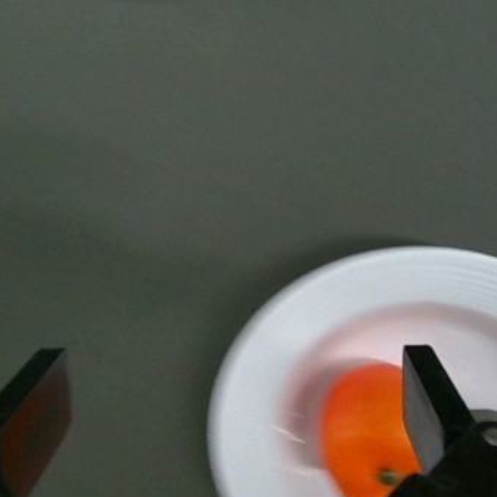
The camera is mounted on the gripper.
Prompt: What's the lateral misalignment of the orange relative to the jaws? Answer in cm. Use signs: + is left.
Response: -5.3

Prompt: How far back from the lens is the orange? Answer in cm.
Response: 26.6

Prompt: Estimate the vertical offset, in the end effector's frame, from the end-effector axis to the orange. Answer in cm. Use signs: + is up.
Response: -7.8

